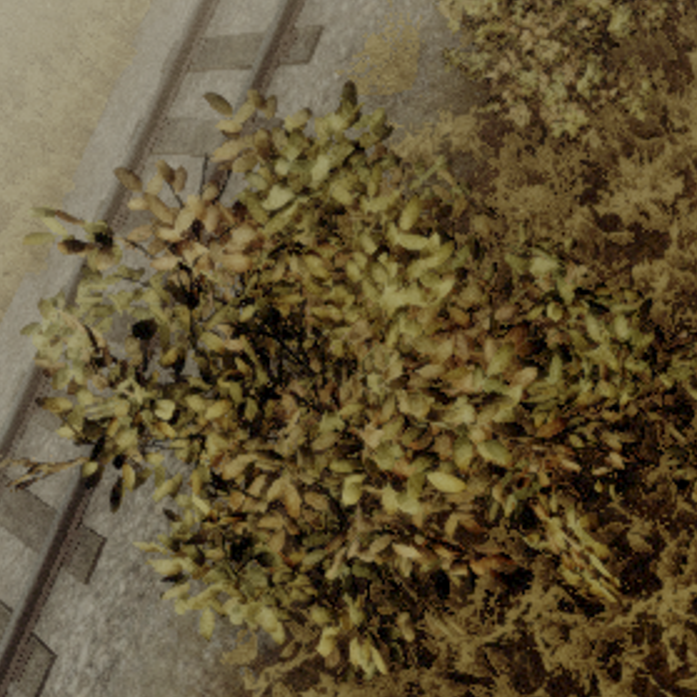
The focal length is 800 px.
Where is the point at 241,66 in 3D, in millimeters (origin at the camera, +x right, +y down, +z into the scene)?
(-1078, -2940, 8468)

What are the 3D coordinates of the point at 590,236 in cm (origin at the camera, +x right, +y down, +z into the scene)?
(183, -84, 585)

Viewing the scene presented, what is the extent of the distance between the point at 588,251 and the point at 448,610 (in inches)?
108

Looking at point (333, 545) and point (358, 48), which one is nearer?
point (333, 545)

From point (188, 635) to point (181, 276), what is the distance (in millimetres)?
3784

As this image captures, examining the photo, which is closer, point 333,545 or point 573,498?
point 333,545

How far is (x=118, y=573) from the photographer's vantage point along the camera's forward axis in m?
7.00

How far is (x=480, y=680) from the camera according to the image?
5.34m

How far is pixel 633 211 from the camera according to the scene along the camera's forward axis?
5323mm

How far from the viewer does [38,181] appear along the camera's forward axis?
10284 mm

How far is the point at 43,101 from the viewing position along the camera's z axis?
12.5m

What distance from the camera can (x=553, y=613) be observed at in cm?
494

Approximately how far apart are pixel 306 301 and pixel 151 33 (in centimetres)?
769

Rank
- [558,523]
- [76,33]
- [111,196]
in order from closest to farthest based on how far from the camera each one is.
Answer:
[558,523] → [111,196] → [76,33]

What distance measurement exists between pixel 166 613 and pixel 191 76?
5.76 meters

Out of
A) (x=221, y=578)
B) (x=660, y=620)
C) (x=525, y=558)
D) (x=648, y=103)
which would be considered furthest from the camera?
(x=648, y=103)

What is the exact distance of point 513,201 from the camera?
6.00 m

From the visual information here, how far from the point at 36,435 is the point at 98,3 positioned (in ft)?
21.9

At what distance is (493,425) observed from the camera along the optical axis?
3.30 m

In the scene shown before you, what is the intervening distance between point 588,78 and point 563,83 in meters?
0.66

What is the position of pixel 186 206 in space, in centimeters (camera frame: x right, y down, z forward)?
(-76, -68, 391)

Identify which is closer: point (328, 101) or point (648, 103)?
point (648, 103)

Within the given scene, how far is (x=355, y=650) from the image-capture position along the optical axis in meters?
3.85
